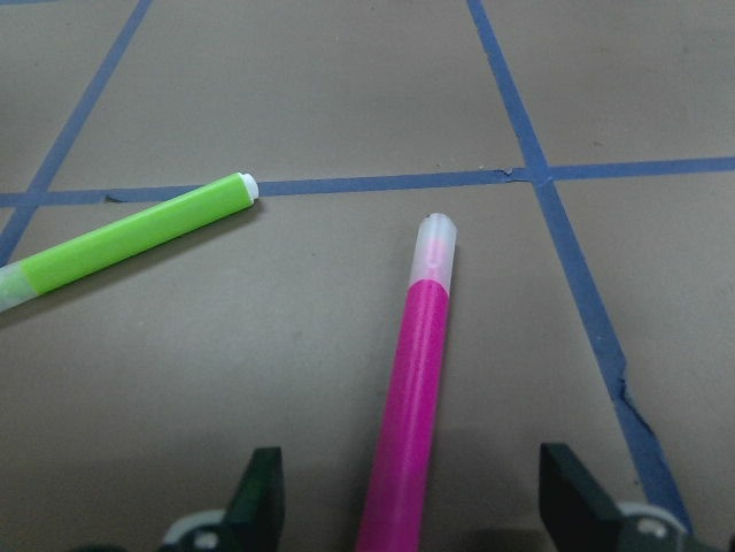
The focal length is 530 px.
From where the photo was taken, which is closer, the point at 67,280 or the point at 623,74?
the point at 67,280

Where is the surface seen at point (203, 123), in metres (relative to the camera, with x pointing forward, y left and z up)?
(0.290, 0.090, 0.083)

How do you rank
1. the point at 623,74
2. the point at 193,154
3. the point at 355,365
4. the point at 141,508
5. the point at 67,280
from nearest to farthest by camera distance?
1. the point at 141,508
2. the point at 355,365
3. the point at 67,280
4. the point at 193,154
5. the point at 623,74

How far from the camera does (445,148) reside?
26.6cm

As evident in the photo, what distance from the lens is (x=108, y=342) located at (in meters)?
0.198

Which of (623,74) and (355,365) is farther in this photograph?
(623,74)

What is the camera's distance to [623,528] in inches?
4.22

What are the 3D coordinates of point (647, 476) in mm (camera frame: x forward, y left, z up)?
(158, -82, -60)

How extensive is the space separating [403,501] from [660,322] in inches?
4.58

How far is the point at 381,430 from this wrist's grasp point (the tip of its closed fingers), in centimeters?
1.4

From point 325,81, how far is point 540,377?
21.6cm

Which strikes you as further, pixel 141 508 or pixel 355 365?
pixel 355 365

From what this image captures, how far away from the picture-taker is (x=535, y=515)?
0.153m

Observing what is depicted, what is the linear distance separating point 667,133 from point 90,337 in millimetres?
279

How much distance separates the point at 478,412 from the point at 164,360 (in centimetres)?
11.1

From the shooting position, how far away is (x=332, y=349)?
192 mm

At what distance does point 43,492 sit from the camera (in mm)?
163

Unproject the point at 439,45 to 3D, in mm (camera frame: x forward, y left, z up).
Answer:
(336, -44, 145)

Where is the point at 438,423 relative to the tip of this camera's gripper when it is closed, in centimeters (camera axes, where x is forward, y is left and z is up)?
(1.2, -1.0, 1.0)

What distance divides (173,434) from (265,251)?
83 millimetres

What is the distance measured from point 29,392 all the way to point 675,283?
240mm

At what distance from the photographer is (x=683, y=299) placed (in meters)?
0.200

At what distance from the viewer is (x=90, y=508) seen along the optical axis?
159mm

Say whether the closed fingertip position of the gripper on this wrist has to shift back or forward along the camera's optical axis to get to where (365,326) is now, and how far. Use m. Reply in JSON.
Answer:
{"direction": "forward", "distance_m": 0.038}

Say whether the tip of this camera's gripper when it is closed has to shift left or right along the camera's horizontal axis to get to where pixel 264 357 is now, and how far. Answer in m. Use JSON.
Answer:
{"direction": "left", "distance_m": 0.049}

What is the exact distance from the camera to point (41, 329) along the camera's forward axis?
0.667 ft

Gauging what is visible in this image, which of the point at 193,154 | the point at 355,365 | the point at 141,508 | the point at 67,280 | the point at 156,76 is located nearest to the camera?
the point at 141,508
